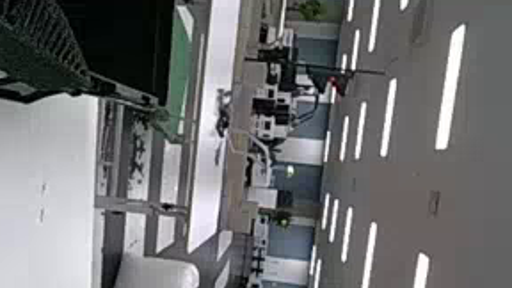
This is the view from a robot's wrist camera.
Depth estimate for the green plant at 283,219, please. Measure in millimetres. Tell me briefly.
Approximately 11791 mm.
